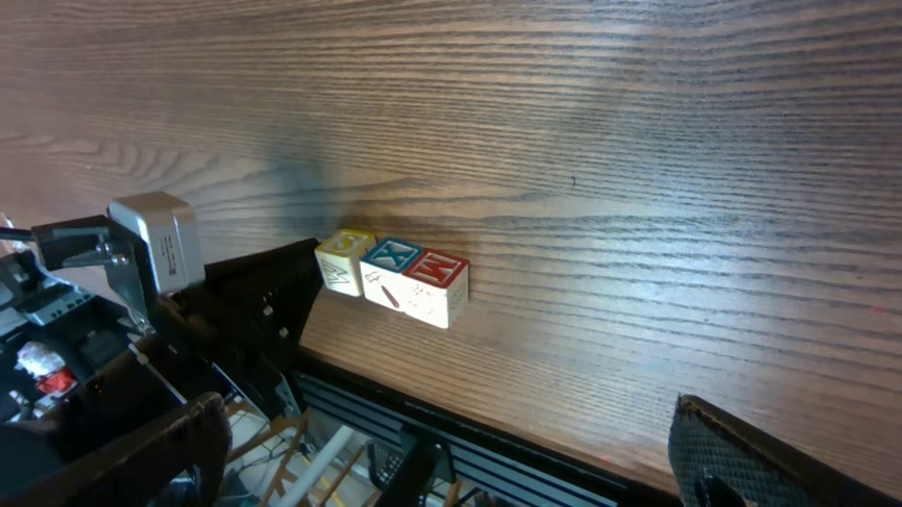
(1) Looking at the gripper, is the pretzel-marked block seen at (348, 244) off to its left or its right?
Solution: Left
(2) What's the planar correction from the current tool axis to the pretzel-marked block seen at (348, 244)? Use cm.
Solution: Left 6.4 cm, down 4.6 cm
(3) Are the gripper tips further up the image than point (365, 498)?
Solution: Yes
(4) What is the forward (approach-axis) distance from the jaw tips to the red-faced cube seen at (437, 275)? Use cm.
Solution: 15.8 cm
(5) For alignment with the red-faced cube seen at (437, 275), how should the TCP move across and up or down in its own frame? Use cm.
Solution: Left 0.6 cm, down 4.8 cm
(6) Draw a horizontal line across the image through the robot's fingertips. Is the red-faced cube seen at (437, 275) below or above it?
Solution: Above
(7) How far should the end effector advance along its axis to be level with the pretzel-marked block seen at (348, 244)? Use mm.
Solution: 195 mm
